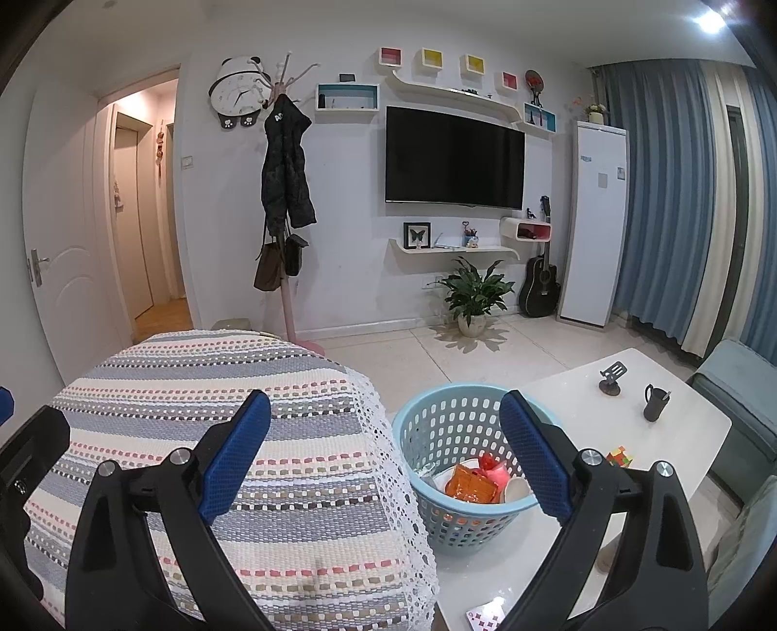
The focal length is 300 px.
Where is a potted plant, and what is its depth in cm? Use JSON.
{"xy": [473, 294], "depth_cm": 185.3}
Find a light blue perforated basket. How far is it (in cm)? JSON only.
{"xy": [449, 423], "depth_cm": 53.0}
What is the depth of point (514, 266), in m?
2.27
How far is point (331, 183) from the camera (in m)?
1.69
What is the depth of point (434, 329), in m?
2.17
